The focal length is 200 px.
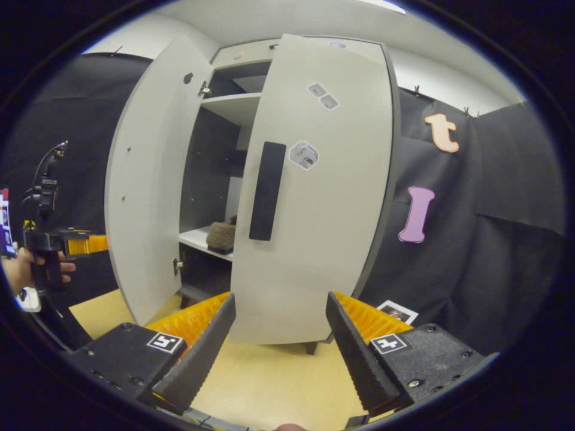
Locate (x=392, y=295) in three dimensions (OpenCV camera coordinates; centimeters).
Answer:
(63.4, 53.4, 92.4)

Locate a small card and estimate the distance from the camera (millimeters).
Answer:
[397, 312], 657 millimeters

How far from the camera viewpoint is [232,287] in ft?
1.056

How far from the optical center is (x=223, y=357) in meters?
0.362

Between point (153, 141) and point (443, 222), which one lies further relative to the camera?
point (443, 222)

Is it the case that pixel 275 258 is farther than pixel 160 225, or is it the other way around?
pixel 160 225

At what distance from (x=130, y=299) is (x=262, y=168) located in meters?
0.473

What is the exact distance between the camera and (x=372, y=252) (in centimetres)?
32.2

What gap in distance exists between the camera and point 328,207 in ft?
1.008

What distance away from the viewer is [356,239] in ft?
1.048

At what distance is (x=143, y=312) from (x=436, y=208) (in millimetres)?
1271

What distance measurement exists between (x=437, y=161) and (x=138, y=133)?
115.6 centimetres

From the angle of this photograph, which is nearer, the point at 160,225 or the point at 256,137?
the point at 256,137

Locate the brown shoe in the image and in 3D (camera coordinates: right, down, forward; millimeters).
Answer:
[222,236], at (-158, 57, 446)

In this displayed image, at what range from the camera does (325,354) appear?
42.7 cm

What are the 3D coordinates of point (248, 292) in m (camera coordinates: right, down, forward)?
(-0.073, 0.164, 0.328)

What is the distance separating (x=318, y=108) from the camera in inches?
10.72

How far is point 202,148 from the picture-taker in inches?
20.48

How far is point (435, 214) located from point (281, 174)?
2.984ft
